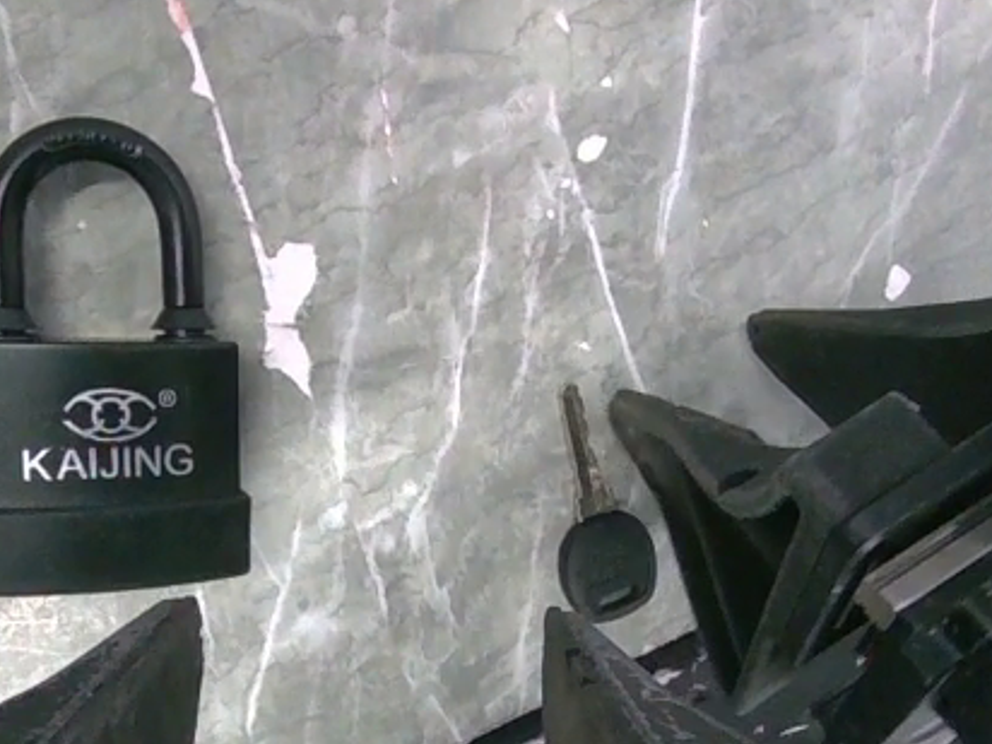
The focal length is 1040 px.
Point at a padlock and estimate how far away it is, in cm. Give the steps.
Location: (99, 504)
Edge pixels: (99, 121), (99, 591)
Apparent size = 591 - 121 = 470 px
Physical size ≈ 8.8 cm
Distance from the camera = focal length · physical size / apparent size = 1040 · 8.8 / 470 = 19.5 cm
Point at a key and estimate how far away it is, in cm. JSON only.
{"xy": [605, 547], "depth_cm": 27.0}
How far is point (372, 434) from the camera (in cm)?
24.2
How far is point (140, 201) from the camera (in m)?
0.21
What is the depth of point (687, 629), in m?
0.29
